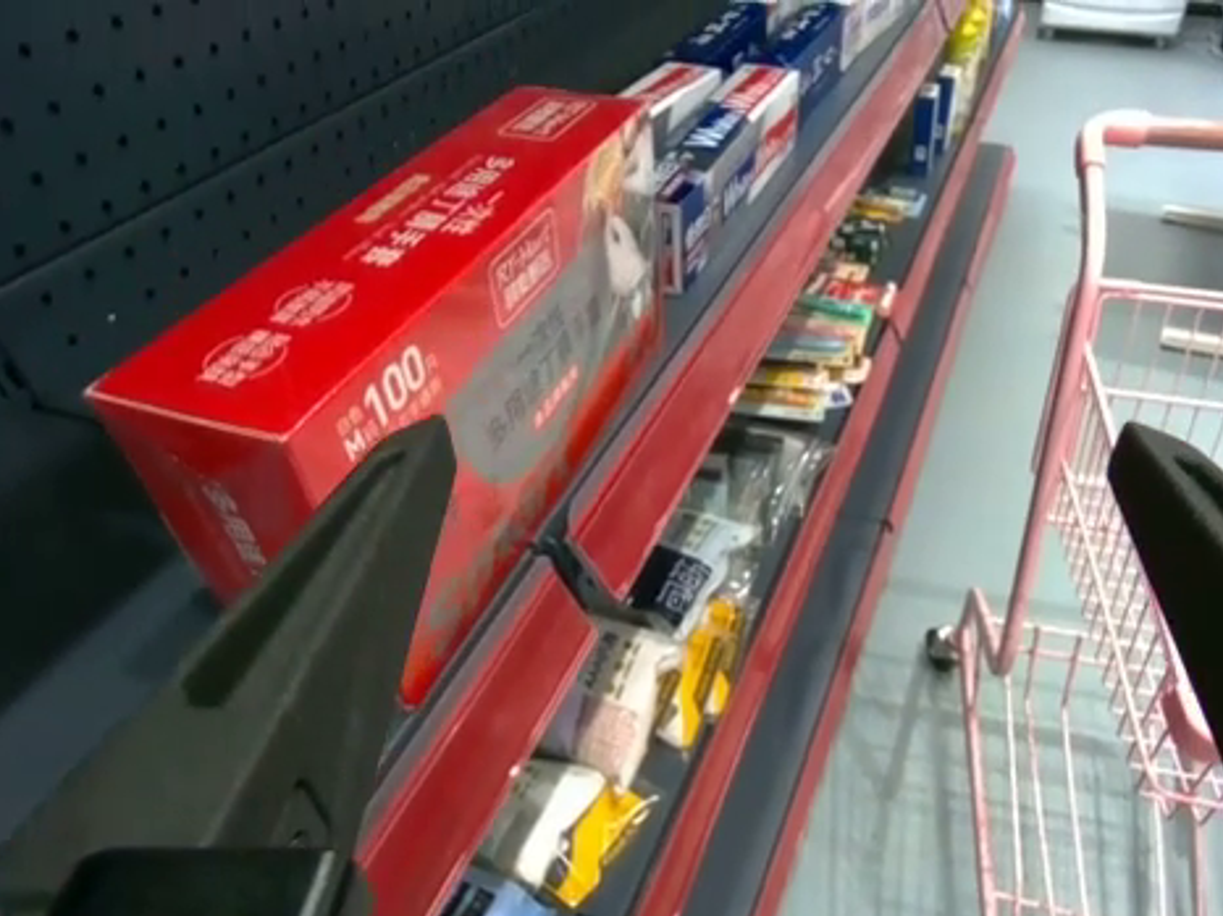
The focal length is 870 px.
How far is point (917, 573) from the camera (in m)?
1.464
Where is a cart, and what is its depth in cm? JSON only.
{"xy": [1148, 817], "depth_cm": 119.5}
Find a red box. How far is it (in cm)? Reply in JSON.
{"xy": [457, 303], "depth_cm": 25.8}
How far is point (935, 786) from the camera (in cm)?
121.7
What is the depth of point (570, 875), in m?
0.642
